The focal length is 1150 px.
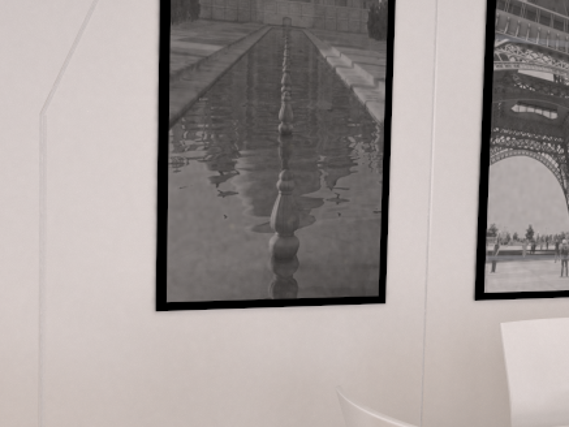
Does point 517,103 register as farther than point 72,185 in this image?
Yes

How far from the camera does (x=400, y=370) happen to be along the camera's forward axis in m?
3.88

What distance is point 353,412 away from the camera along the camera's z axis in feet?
6.71

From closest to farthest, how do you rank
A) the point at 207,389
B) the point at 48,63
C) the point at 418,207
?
the point at 48,63
the point at 207,389
the point at 418,207

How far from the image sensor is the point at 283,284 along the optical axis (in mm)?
3681

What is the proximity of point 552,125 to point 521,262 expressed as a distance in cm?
50

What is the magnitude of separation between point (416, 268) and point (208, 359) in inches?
30.7

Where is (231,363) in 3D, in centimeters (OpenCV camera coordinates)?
(-17, 47, 364)

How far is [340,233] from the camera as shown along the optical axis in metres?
3.75

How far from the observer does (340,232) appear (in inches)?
148

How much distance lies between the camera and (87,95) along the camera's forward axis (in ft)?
11.2

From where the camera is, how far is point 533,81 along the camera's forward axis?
13.2ft

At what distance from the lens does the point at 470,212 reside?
3960mm

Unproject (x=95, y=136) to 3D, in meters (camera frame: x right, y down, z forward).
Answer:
(-0.54, -0.22, 3.44)

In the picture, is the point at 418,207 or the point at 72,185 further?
the point at 418,207

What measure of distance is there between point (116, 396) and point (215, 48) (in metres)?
1.09

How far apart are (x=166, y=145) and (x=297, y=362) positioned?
820 mm

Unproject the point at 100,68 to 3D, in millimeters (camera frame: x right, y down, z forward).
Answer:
(-526, -417, 3437)

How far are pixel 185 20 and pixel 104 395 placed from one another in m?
1.14

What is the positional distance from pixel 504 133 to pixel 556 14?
18.4 inches

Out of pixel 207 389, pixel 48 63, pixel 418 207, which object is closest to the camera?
pixel 48 63

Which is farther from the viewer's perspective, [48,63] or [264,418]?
[264,418]

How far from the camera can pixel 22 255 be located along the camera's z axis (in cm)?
338
